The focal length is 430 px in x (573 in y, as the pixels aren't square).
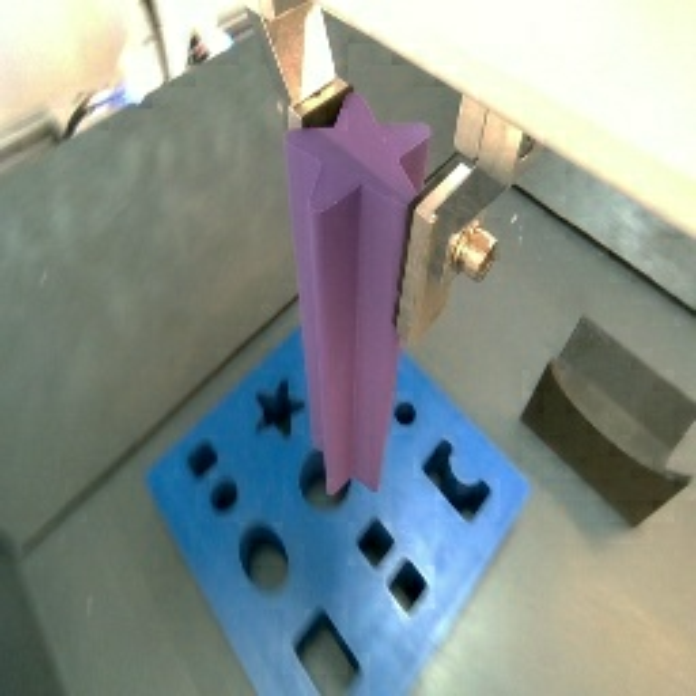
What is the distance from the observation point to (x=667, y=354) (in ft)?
1.487

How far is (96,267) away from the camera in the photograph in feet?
1.234

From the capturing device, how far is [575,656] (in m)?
0.326

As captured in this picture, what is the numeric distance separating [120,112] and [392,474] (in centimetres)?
34.0

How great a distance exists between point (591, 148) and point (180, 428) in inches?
16.19

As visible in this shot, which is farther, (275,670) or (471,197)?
(275,670)

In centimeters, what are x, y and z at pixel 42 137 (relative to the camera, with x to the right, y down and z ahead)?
(-41.9, -22.6, 59.3)

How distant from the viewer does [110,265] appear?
1.252 feet

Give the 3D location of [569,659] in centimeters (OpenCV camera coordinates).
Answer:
(17.7, 17.9, 32.5)

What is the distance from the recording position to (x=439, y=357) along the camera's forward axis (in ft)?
1.486

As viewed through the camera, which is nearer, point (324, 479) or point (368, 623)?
point (368, 623)

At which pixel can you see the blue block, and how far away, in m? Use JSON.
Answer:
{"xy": [349, 531], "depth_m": 0.323}

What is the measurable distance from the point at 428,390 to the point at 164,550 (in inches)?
9.94

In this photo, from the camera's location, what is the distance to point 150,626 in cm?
33.8

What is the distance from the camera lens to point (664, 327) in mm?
469

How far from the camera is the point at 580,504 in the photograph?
379mm

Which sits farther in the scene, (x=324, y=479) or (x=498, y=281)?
(x=498, y=281)

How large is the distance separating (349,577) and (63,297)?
0.974 feet
